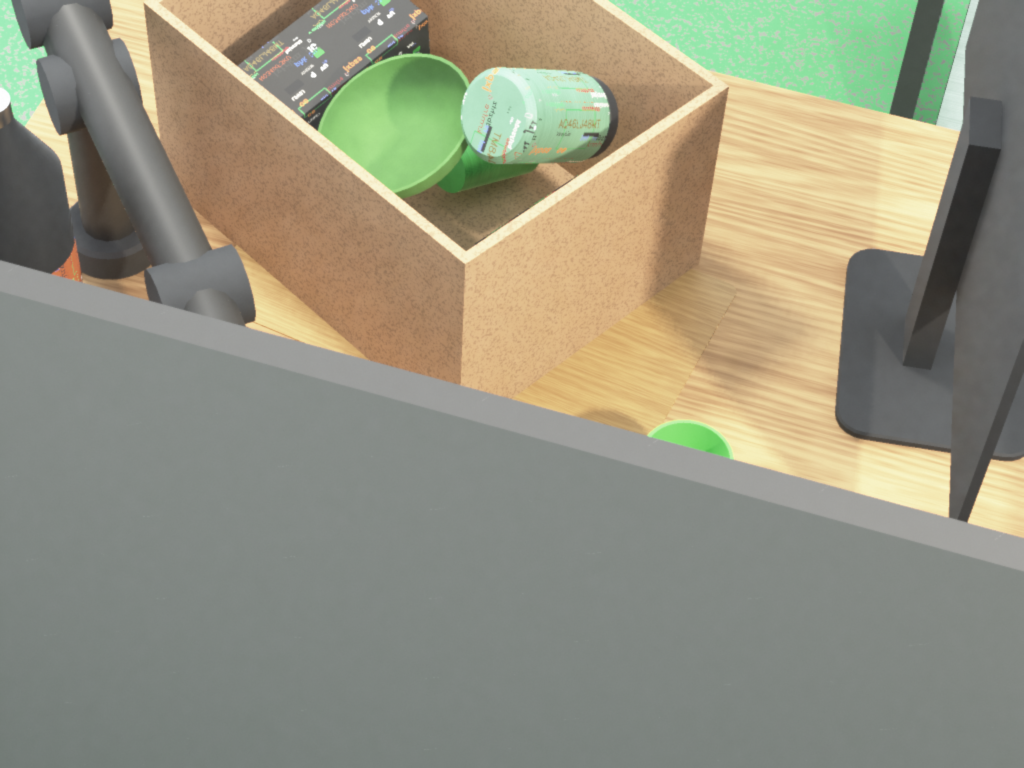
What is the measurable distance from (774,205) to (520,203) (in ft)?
0.784

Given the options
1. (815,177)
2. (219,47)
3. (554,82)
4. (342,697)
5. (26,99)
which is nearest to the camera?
(342,697)

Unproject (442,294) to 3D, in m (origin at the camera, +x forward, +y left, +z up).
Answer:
(1.635, 0.055, 0.071)

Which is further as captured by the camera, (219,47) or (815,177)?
(815,177)

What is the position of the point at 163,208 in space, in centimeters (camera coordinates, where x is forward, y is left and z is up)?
(164.1, 27.6, 13.9)

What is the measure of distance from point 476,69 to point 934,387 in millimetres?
533

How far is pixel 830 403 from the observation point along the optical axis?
1794 mm

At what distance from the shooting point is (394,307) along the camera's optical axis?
5.608 feet

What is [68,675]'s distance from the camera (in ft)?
4.619

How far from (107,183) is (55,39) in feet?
0.454

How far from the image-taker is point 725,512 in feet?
3.437

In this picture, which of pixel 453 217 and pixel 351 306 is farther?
pixel 453 217

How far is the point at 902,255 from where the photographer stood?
1894 mm

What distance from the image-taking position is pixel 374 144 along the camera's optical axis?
5.837 feet

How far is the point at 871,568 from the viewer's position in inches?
41.17

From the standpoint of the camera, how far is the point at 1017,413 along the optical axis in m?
1.783

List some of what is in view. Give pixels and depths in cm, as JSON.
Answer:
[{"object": "bowl", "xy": [401, 121], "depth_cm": 178.1}]

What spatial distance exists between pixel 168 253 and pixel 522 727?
0.550 meters
